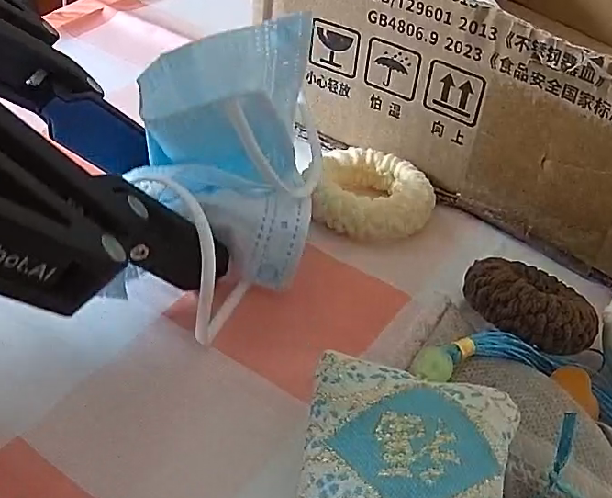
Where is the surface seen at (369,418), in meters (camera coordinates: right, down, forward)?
(0.014, 0.036, 0.142)

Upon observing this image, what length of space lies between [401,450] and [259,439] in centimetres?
4.4

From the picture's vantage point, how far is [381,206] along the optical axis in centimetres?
22.9

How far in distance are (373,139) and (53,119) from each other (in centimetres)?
11.8

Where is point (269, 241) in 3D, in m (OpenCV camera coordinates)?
(-0.010, -0.002, 0.187)

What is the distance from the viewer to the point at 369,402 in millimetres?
145

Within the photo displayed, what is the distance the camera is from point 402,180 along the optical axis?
238mm

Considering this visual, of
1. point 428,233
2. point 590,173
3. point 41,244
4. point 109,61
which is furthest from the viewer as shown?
point 109,61

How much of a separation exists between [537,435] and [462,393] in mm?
26

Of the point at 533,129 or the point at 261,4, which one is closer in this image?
the point at 533,129

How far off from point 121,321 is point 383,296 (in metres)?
0.08

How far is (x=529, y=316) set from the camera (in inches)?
7.20

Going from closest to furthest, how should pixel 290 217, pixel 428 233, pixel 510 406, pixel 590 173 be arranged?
pixel 510 406, pixel 290 217, pixel 590 173, pixel 428 233

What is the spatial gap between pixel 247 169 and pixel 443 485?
95 mm

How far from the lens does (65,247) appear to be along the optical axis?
0.12 m

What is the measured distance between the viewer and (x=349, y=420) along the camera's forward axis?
0.14 meters

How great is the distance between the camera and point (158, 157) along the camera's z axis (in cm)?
18.7

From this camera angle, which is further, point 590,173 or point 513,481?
point 590,173

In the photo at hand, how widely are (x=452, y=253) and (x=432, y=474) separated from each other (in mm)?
112

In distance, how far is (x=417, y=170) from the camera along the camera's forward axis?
0.24 metres

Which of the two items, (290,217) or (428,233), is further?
(428,233)

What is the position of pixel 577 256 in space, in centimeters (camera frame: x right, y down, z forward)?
(9.5, 0.0, 22.7)

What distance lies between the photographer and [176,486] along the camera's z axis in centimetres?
15.2
